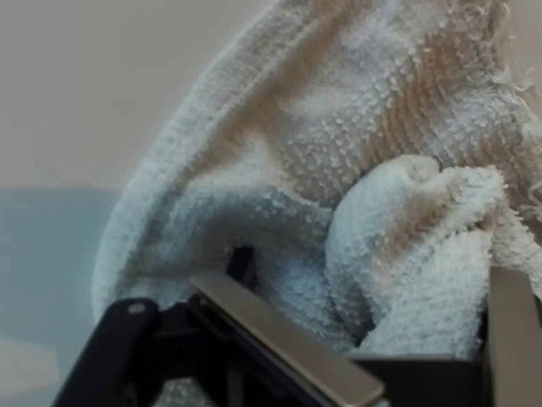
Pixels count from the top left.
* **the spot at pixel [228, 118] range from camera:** 0.129 m
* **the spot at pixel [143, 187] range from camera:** 0.129 m
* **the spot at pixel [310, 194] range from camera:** 0.136 m
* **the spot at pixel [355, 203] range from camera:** 0.130 m
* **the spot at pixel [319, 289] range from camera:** 0.138 m
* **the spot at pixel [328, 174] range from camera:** 0.135 m
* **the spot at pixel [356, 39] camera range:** 0.135 m
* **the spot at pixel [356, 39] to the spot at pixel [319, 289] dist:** 0.083 m
